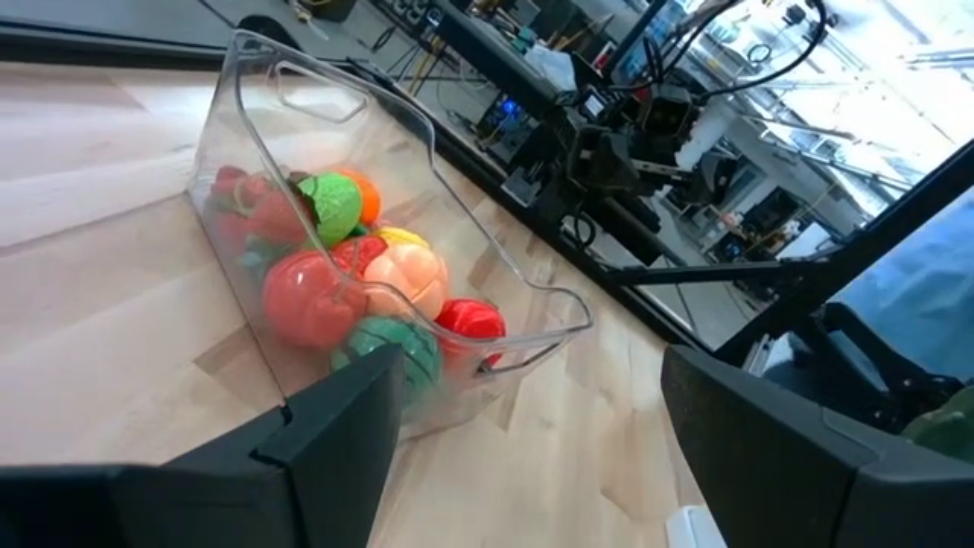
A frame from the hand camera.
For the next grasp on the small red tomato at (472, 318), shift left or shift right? left
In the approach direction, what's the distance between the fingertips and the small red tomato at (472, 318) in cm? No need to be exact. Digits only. 18
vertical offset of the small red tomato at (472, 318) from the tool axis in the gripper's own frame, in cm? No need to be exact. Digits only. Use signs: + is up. -7
